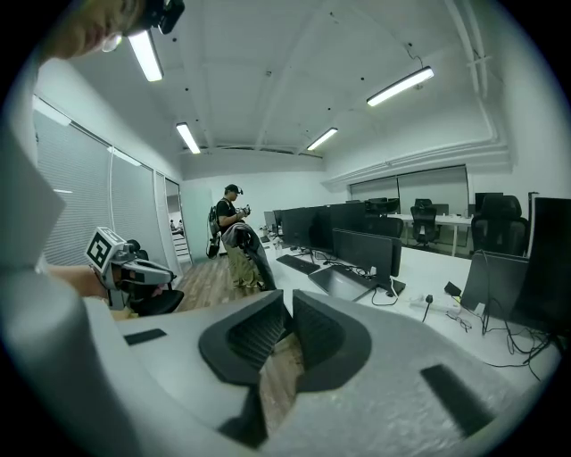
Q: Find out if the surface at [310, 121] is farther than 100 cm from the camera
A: yes
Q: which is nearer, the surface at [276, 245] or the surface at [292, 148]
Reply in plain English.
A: Looks like the surface at [276, 245].
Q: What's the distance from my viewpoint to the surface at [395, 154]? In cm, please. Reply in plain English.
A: Its depth is about 255 cm.
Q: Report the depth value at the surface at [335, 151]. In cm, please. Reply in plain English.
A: It's about 464 cm away.
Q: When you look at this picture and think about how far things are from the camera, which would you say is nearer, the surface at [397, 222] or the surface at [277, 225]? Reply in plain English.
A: The surface at [397, 222] sits closer.
